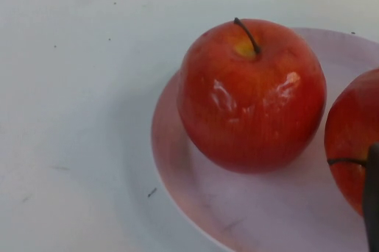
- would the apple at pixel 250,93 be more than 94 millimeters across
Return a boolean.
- False
